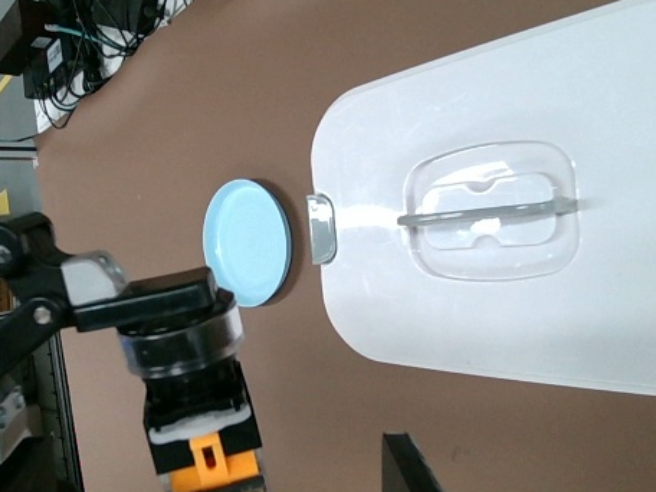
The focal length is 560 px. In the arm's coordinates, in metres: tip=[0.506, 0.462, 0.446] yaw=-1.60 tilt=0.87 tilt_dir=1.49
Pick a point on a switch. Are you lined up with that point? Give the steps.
Switch: at (205, 430)
Where the gripper would land if lowered straight down: (581, 308)
Error right in the picture ≈ 0.018 m (as if seen from straight overhead; perspective puts the point's pixel left of the landing spot)
Error up in the picture ≈ 0.016 m (as if seen from straight overhead; perspective puts the point's pixel below the landing spot)
Picture right, in the arm's axes = (cos(yaw), sin(yaw)) = (cos(-1.60), sin(-1.60)) = (-0.029, -1.000)
Picture up, in the arm's axes = (-sin(yaw), cos(yaw)) = (1.000, -0.029)
Move = error right * picture right + error up * picture up = 0.018 * (-0.029, -1.000) + 0.016 * (1.000, -0.029) = (0.015, -0.018) m
Goal = tip + move = (0.506, 0.462) + (0.015, -0.018) = (0.521, 0.444) m
Length of the move = sqrt(0.015^2 + (-0.018)^2) = 0.023 m
Lined up (within 0.02 m)? 0.023 >= 0.02, so no
